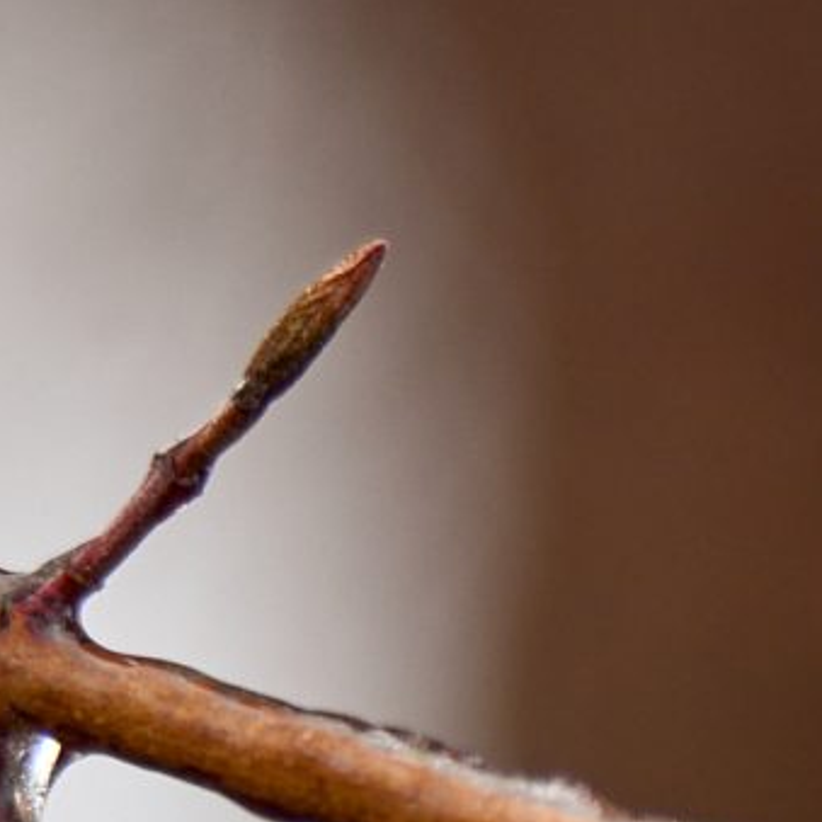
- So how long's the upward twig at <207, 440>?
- 1.9 cm
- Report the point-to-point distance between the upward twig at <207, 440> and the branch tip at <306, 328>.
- 0.6 cm
